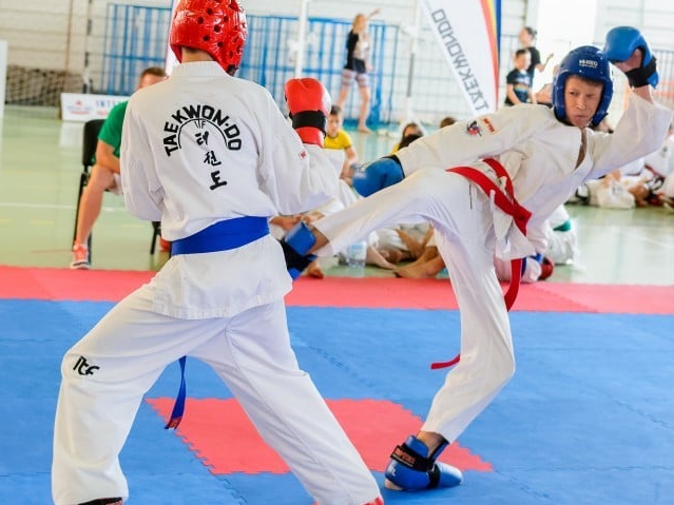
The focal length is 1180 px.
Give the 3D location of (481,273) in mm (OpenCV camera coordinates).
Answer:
(523, 76, 4256)

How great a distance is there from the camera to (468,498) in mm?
4279

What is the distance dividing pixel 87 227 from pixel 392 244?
2.43 meters

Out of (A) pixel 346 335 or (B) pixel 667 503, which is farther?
(A) pixel 346 335

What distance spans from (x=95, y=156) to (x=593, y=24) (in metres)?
13.8

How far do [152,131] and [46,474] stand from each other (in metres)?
1.41

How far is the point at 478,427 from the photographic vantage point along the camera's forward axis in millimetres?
5157

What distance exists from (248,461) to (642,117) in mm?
1952

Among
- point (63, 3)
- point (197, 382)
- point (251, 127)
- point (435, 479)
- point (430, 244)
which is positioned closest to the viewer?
point (251, 127)

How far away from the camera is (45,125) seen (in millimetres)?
15821

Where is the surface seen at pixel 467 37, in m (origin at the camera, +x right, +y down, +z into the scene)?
(1.06, -1.74, 9.48)

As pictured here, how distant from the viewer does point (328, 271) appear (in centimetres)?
855

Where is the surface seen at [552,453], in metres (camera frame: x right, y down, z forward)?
(0.88, 0.83, 4.84)

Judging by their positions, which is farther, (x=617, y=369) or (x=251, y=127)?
(x=617, y=369)

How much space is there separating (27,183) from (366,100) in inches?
315

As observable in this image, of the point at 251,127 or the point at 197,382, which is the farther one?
the point at 197,382

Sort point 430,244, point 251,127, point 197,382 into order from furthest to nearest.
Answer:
point 430,244
point 197,382
point 251,127

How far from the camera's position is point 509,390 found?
5.73m

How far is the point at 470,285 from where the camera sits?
4.28 meters

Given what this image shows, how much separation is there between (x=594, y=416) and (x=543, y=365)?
886 millimetres

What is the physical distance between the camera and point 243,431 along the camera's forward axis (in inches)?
190

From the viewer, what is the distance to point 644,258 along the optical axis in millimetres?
10160

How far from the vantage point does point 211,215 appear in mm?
3412
